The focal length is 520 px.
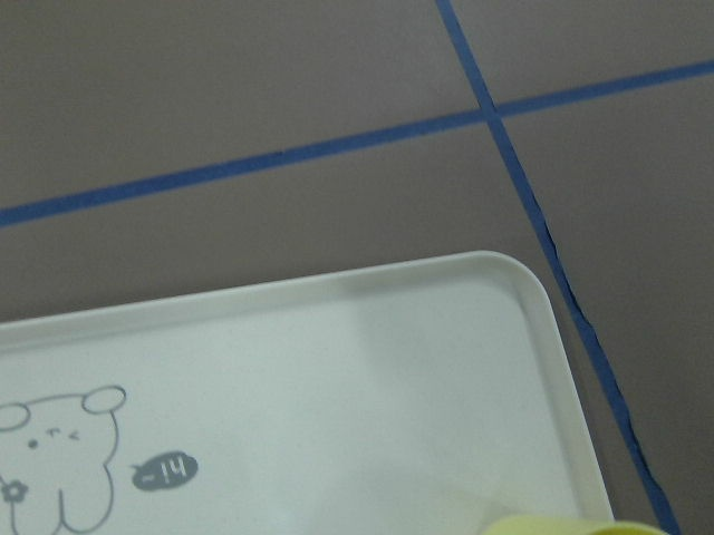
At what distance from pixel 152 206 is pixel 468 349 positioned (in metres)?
0.18

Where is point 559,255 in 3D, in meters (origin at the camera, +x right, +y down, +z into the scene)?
(0.117, -0.009, 0.302)

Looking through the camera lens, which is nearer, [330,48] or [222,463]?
[222,463]

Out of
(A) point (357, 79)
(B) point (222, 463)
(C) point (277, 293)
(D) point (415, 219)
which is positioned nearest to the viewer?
(B) point (222, 463)

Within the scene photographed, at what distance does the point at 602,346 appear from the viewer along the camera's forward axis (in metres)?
0.29

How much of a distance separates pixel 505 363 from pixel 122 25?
29.3 centimetres

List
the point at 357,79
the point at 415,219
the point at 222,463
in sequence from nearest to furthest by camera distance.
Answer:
the point at 222,463, the point at 415,219, the point at 357,79

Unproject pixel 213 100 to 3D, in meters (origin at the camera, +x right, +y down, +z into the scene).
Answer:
(-0.083, -0.098, 0.298)

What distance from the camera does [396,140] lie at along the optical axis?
308mm

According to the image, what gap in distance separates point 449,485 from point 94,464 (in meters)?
0.17

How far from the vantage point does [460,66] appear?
332 millimetres

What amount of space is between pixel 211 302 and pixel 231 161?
3.29 inches

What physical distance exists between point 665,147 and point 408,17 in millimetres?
188

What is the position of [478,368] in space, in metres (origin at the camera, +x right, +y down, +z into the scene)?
(0.063, 0.052, 0.274)

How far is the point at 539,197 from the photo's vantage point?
311mm

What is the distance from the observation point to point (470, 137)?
0.32m

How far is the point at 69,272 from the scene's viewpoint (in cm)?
25.8

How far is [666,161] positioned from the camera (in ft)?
1.10

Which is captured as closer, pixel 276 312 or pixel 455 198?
pixel 276 312

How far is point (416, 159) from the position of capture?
307 millimetres

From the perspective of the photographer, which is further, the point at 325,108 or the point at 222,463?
the point at 325,108

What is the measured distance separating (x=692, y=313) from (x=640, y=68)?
6.75 inches

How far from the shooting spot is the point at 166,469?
0.24 metres
